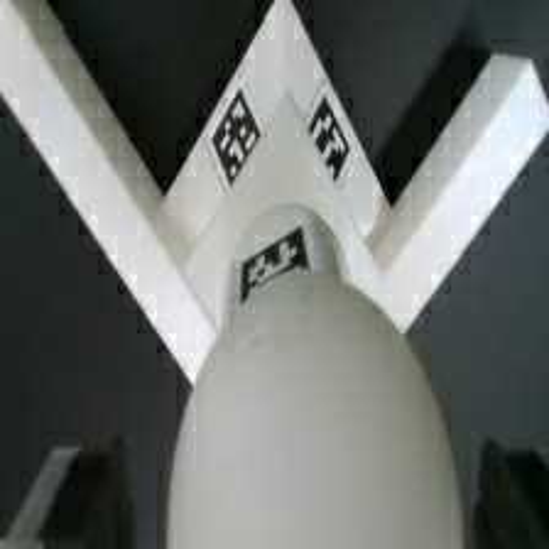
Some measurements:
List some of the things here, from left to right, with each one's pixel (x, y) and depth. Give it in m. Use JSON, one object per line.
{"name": "white angular frame", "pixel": [150, 238], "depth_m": 0.178}
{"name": "white rounded plastic object", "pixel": [310, 422], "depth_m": 0.064}

